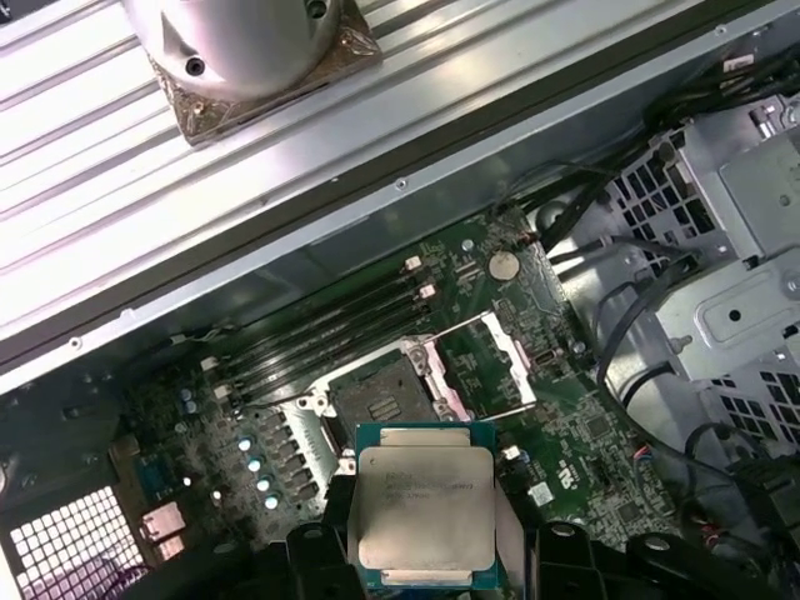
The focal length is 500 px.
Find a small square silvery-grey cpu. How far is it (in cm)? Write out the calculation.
Position in the image: (426, 496)
Endpoints: (426, 446), (426, 571)
Apparent span = 571 − 446 = 125 px
Physical span ≈ 3.8 cm
Distance from the camera = focal length × physical span ÷ apparent span = 500 × 3.8 ÷ 125 = 15.2 cm
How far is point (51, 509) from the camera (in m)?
0.246
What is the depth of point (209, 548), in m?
0.105
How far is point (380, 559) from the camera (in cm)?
15.3
